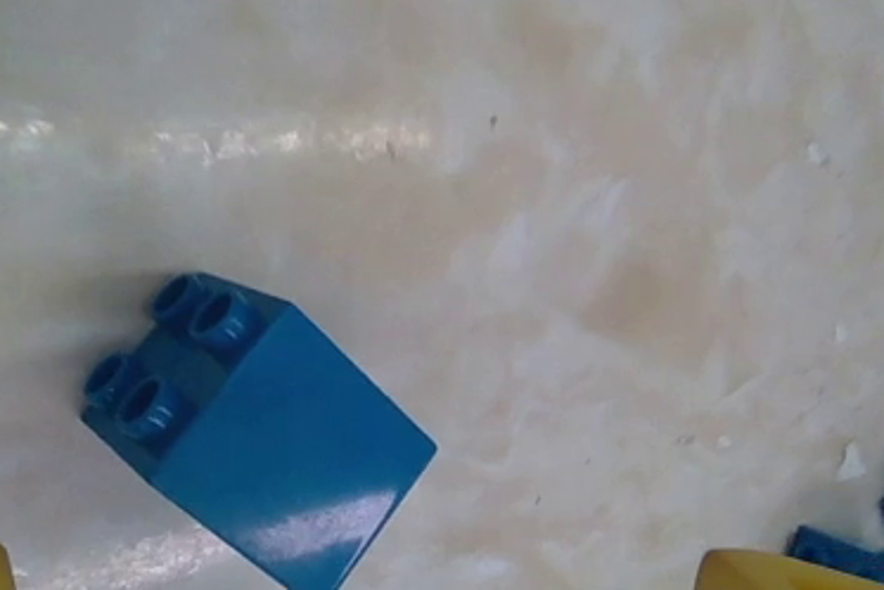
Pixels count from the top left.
Find the true width of the blue lego near (238,408). Measure in millimeters. Roughly is fine.
31mm.
Tell me how far into the scene the blue lego near (238,408) sits, measured from the camera. Measure in millimeters. Roughly is fine.
131mm.
So how long's the blue lego near (238,408)? Measure in millimeters. Roughly is fine.
48mm.
